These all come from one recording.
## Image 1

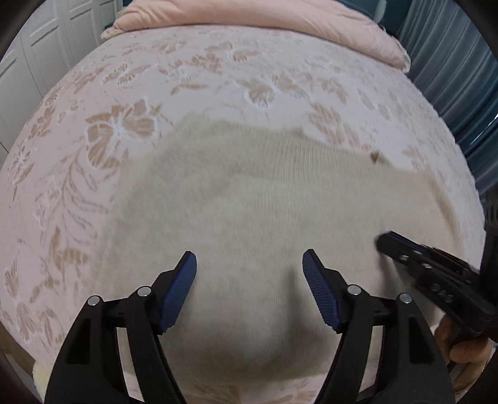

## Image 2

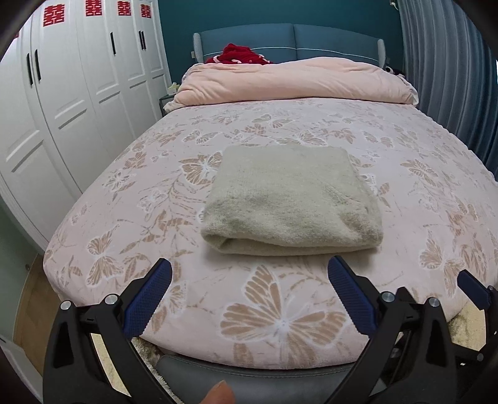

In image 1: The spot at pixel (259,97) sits 28.3 centimetres from the camera.
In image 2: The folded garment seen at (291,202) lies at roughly 24.3 centimetres from the camera.
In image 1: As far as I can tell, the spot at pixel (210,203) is 17.6 centimetres from the camera.
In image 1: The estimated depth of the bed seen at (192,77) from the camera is 29.0 centimetres.
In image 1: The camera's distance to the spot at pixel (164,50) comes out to 34.7 centimetres.
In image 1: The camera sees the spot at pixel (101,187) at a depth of 17.6 centimetres.
